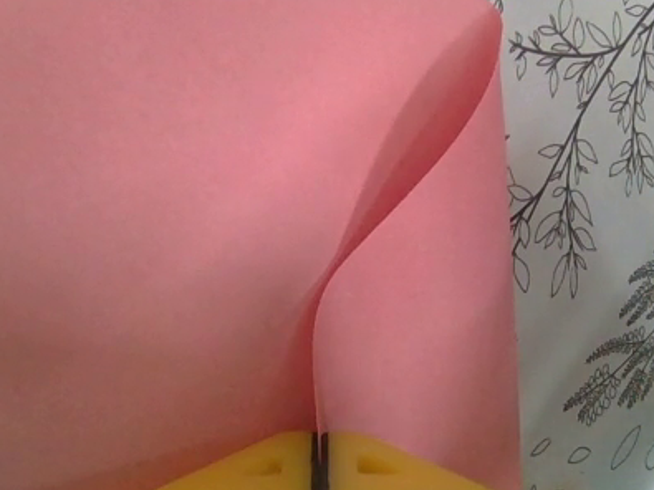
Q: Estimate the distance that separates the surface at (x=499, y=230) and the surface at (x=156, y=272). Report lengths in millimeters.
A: Looks like 59 mm.
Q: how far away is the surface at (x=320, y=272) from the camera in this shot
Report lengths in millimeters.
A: Estimated at 92 mm.
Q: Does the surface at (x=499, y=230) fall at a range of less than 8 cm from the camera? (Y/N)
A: N.
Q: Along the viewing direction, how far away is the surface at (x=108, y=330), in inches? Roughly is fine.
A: The camera is 3 in from the surface at (x=108, y=330).
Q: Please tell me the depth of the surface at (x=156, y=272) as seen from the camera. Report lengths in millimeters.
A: Looks like 80 mm.
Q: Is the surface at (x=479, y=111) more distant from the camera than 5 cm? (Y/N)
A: Y.
